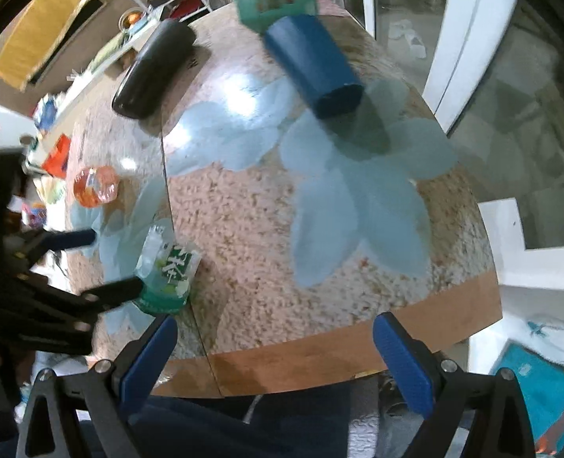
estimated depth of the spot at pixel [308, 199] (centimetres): 23
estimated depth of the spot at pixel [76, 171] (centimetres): 37
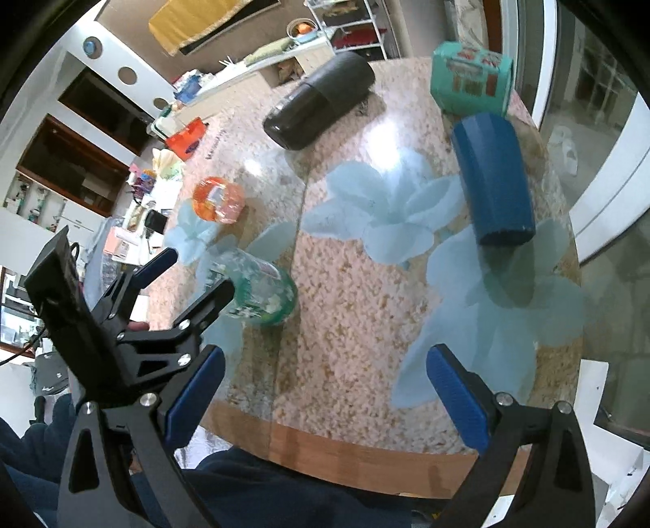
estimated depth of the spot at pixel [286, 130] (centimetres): 28
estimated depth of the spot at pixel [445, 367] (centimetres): 9
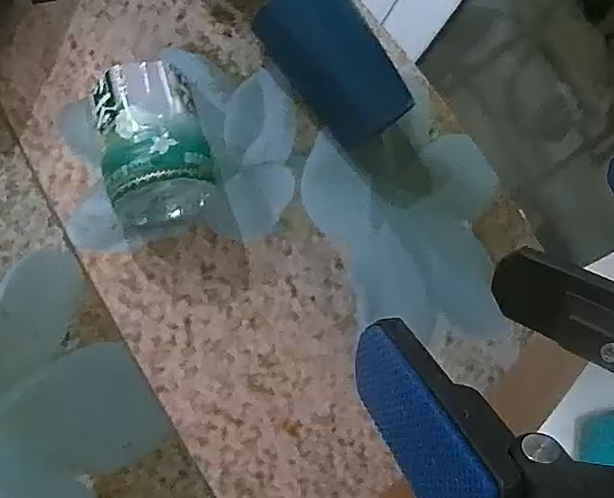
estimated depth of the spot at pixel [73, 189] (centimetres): 33
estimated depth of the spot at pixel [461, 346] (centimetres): 40
